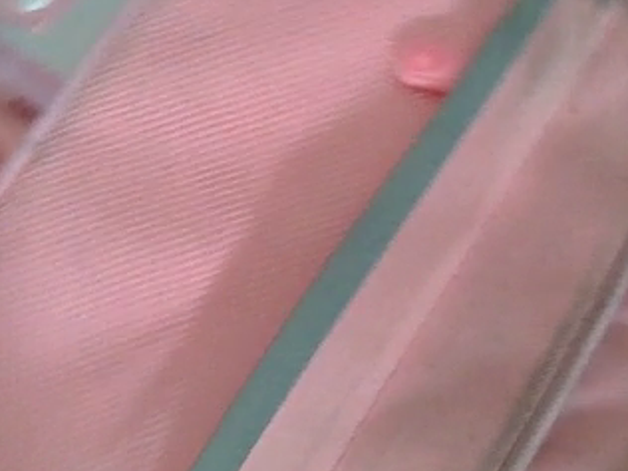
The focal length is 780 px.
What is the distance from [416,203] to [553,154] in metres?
0.034

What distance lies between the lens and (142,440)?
182 mm

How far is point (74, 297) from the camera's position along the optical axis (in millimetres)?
200

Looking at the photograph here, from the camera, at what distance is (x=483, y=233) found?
17.9cm

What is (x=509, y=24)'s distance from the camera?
0.197 meters

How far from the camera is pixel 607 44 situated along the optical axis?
19.1cm

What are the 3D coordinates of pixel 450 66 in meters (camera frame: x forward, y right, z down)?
(0.199, 0.034, -0.042)

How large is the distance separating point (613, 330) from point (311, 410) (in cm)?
7.2

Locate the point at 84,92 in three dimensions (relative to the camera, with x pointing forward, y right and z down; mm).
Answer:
(221, -60, -37)

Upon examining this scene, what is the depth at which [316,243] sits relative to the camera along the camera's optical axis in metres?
0.191

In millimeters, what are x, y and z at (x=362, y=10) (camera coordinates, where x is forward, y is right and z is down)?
(211, 13, -58)

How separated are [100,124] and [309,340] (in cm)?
8.5

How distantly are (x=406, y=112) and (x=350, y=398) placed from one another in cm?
7.3

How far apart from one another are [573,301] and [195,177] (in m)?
0.098

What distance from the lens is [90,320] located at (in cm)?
19.7

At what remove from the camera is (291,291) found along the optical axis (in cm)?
18.8

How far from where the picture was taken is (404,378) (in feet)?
0.559
